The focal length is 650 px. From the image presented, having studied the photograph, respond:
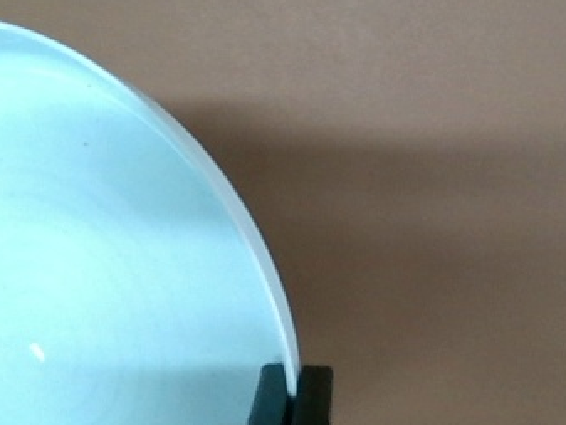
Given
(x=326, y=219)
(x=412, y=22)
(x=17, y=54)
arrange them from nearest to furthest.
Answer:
1. (x=17, y=54)
2. (x=412, y=22)
3. (x=326, y=219)

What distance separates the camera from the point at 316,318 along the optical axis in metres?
0.394

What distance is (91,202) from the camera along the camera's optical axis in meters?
0.181

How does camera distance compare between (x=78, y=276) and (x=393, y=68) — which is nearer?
(x=78, y=276)

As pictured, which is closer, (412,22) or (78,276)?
(78,276)

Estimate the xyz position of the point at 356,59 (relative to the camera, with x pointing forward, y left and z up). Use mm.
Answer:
(363, -42, 87)

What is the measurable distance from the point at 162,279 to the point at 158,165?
0.032m

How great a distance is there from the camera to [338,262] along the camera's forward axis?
0.386 meters

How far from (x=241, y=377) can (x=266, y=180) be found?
212 mm

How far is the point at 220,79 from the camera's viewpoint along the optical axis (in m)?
0.373

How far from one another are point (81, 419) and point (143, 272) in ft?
0.172

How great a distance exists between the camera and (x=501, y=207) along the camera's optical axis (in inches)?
14.56

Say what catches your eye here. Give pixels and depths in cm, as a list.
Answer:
- plate [19, 288]: 19.7 cm

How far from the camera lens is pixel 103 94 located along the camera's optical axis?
16.6 centimetres

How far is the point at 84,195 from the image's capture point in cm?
18.1

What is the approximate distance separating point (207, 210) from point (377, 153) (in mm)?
217

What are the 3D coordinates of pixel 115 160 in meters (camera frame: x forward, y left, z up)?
(0.174, 0.044, 0.014)

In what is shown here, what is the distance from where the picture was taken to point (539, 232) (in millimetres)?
370
